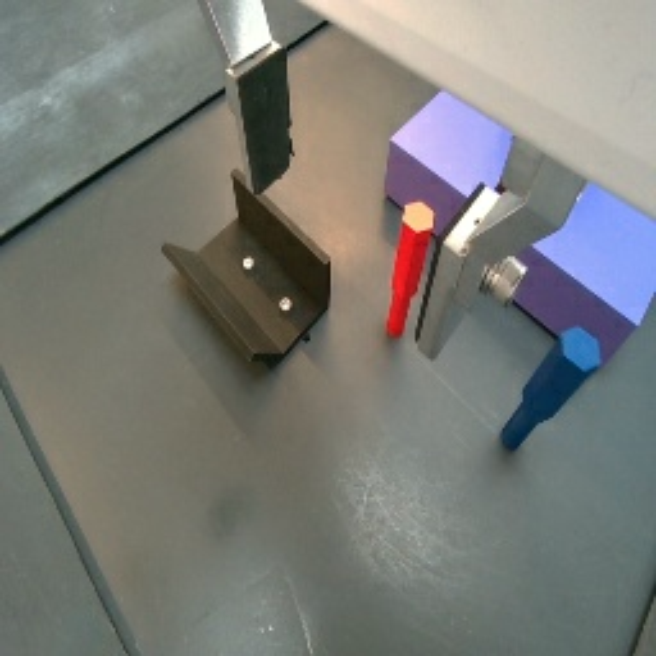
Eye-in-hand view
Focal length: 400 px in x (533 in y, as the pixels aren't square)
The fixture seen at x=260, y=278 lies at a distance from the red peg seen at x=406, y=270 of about 0.14 meters.
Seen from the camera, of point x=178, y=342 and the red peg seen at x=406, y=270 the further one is point x=178, y=342.
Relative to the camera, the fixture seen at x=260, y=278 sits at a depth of 0.37 meters.
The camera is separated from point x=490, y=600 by 0.26 meters.
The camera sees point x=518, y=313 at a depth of 0.36 meters.
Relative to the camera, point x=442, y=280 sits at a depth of 0.11 meters.
